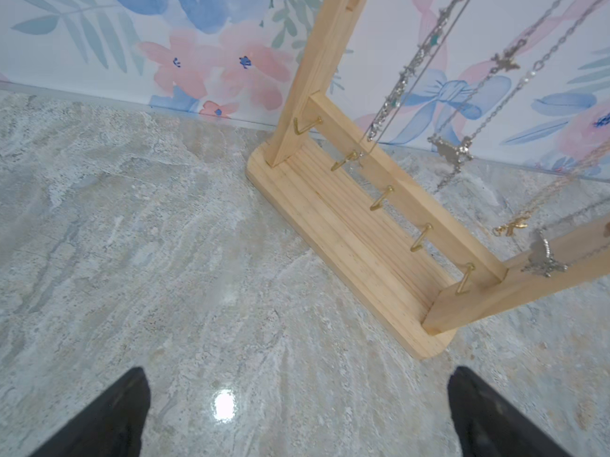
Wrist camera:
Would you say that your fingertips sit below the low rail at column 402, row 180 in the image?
Yes.
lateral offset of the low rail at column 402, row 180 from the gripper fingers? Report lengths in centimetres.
Just about 7.9 centimetres to the right.
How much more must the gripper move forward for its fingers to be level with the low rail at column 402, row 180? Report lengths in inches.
I'd say 6.4 inches.
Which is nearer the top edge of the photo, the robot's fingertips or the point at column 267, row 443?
The robot's fingertips are closer to the top edge than the point at column 267, row 443.
